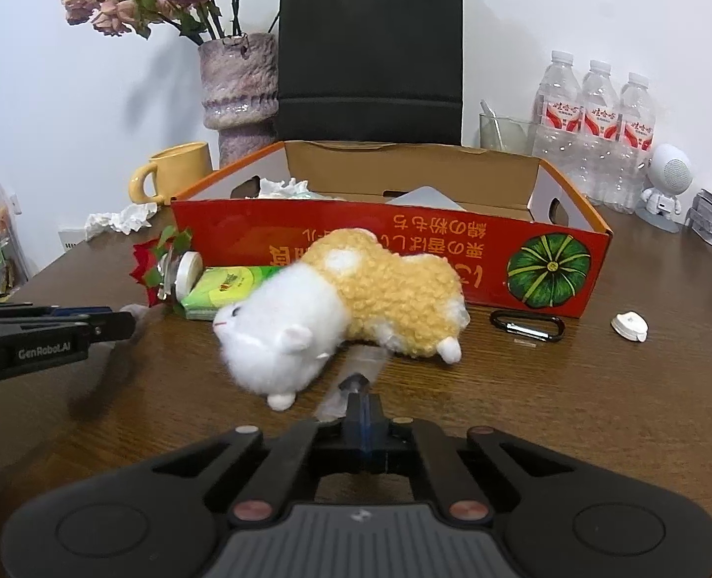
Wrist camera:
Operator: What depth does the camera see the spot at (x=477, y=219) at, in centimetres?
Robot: 21.4 centimetres.
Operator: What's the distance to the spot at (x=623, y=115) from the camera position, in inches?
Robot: 15.0 inches.
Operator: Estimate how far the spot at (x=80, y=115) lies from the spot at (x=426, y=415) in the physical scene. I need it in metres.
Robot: 1.073 metres.
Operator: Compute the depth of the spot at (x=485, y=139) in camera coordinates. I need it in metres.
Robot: 0.474 metres.
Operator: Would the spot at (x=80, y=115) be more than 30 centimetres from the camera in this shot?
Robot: Yes.
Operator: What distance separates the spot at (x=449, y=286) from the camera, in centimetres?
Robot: 18.7 centimetres.
